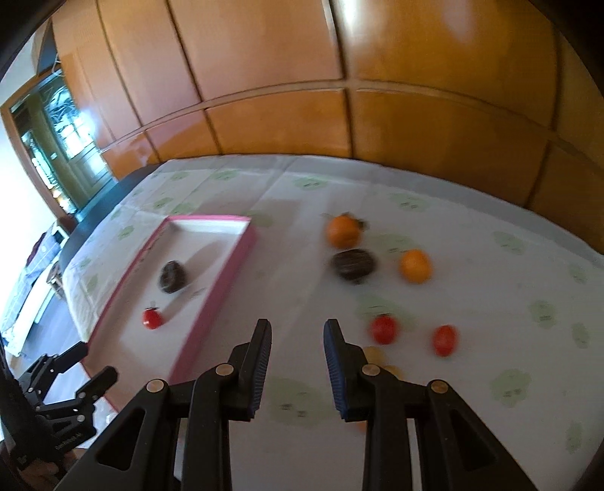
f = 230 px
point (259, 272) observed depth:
28 cm.
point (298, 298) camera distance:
25 cm.
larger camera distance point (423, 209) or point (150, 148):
Point (150, 148).
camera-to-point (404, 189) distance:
33 cm.
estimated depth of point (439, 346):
18 cm.
